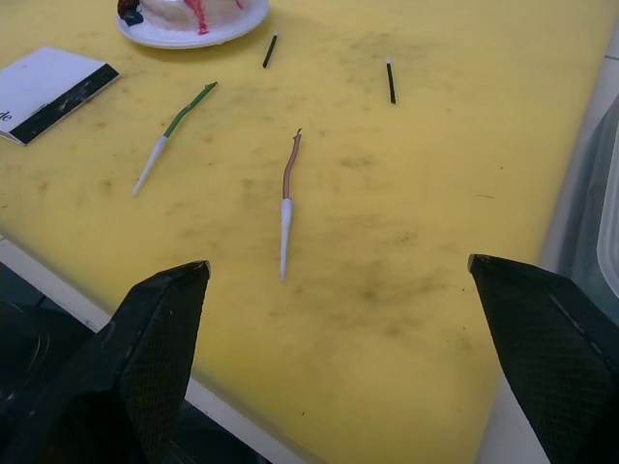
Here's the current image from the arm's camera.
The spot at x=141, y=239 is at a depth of 0.183m.
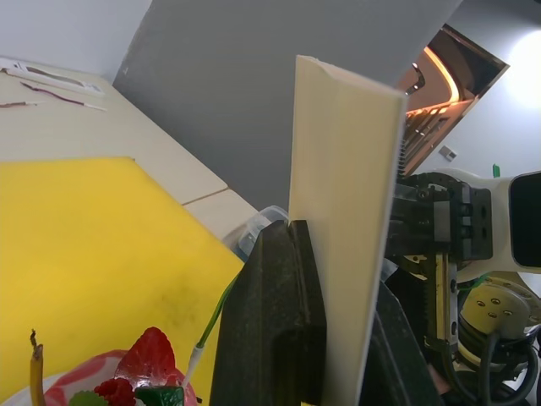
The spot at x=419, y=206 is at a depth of 0.153m.
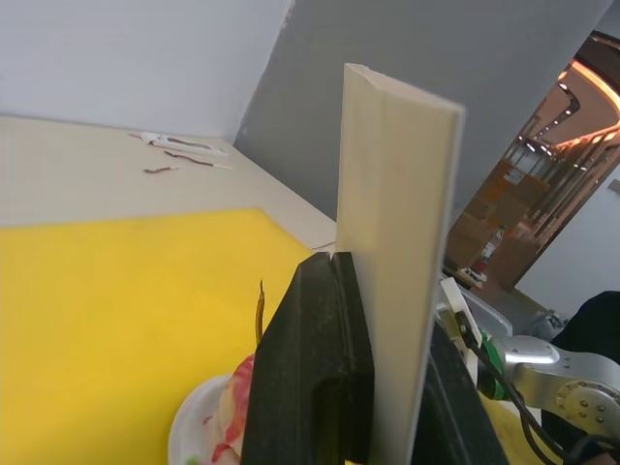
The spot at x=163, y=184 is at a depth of 0.570m.
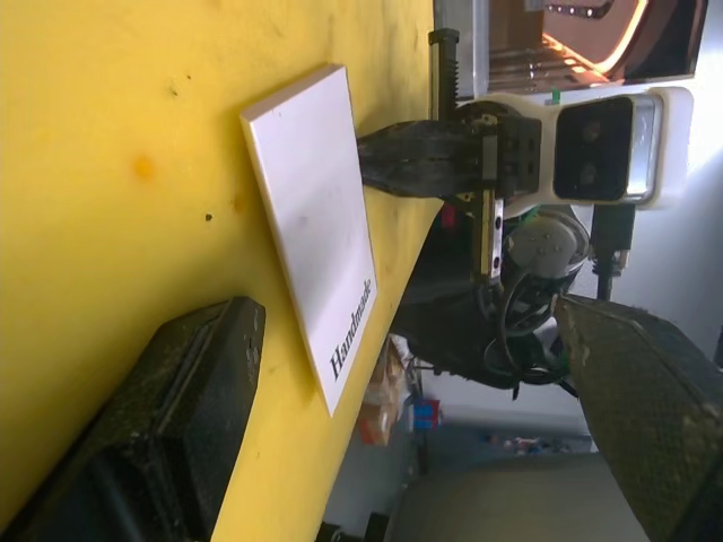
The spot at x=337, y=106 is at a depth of 0.124m.
